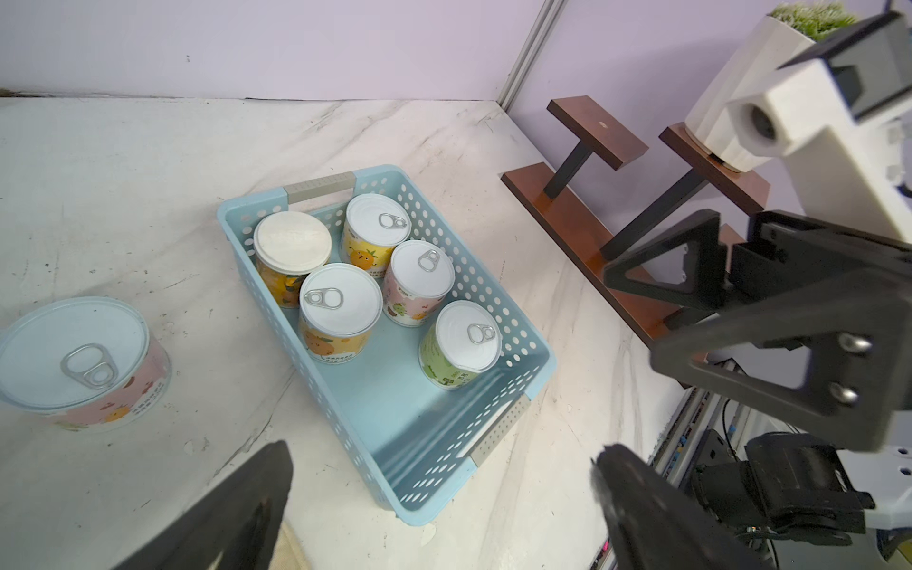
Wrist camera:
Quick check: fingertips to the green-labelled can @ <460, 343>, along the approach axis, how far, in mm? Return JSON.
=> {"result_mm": 205}
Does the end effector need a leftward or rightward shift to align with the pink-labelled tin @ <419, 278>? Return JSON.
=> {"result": "left"}
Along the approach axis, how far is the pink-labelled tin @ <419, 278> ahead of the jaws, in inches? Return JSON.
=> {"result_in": 9.9}
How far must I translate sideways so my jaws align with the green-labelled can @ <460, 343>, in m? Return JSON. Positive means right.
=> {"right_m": 0.013}
